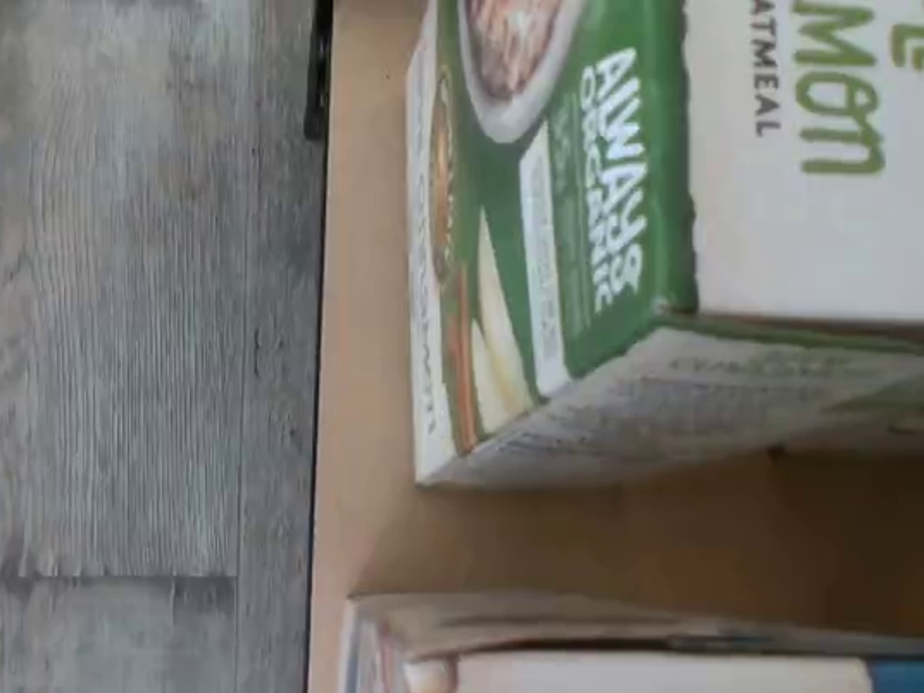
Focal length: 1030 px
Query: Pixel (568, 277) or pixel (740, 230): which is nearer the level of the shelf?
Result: Pixel (568, 277)
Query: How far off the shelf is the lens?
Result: 0.305 m
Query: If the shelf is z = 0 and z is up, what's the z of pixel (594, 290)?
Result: 0.185 m
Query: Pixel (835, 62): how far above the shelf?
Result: 0.201 m
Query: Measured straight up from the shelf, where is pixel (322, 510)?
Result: 0.000 m
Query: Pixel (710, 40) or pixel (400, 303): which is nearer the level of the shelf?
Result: Pixel (400, 303)
